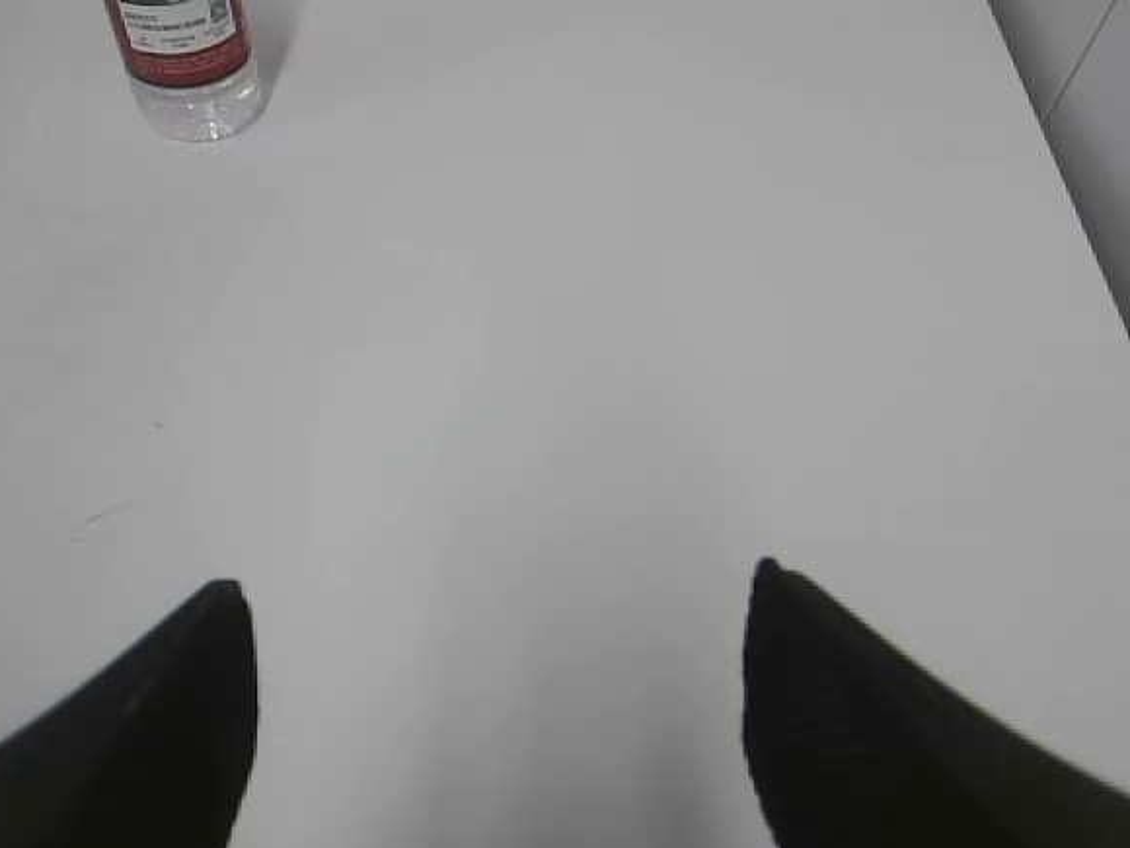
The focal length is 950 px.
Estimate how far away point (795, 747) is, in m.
0.105
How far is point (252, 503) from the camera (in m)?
0.376
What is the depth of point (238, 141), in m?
0.502
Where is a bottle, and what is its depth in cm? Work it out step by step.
Pixel: (188, 57)
Endpoints: (132, 76), (250, 50)
Size in the image = sqrt((250 - 132)^2 + (76 - 50)^2) = 121 px
Real size: about 5.8 cm
Depth = focal length * real size / size in the image = 950 * 5.8 / 121 = 45.5 cm
